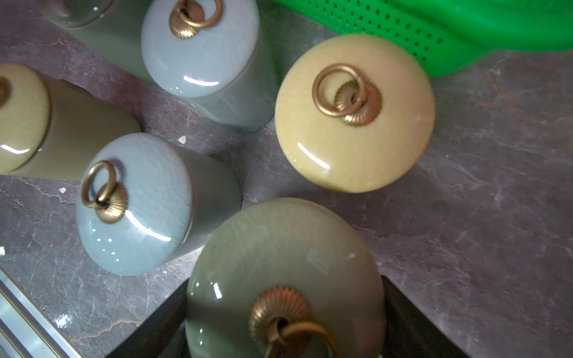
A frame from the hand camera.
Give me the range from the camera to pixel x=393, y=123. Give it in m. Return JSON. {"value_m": 0.094}
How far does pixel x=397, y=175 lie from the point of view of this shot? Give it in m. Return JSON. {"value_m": 0.098}
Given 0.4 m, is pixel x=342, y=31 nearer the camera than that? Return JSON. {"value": true}
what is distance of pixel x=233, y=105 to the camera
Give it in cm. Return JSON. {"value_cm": 14.4}
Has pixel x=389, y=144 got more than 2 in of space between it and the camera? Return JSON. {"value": true}
